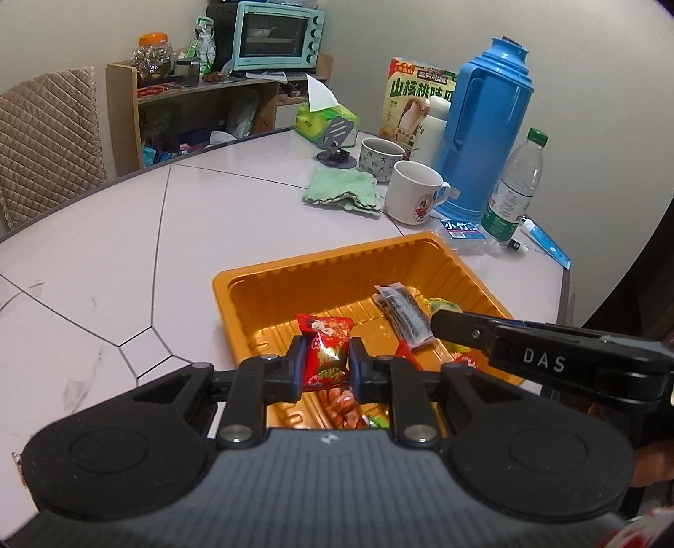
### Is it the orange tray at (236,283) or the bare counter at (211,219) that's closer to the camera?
Of the orange tray at (236,283) and the bare counter at (211,219), the shallower in depth is the orange tray.

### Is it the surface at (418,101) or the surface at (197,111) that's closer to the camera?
Of the surface at (418,101) and the surface at (197,111), the shallower in depth is the surface at (418,101).

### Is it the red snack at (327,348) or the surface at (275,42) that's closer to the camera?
Of the red snack at (327,348) and the surface at (275,42), the shallower in depth is the red snack at (327,348).

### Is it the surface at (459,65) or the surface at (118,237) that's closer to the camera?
Of the surface at (459,65) and the surface at (118,237), the shallower in depth is the surface at (118,237).

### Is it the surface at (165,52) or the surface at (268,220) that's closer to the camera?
Of the surface at (165,52) and the surface at (268,220), the shallower in depth is the surface at (268,220).

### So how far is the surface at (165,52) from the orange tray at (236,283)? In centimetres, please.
Straight-line distance, the surface at (165,52) to the orange tray at (236,283): 109.8 cm.

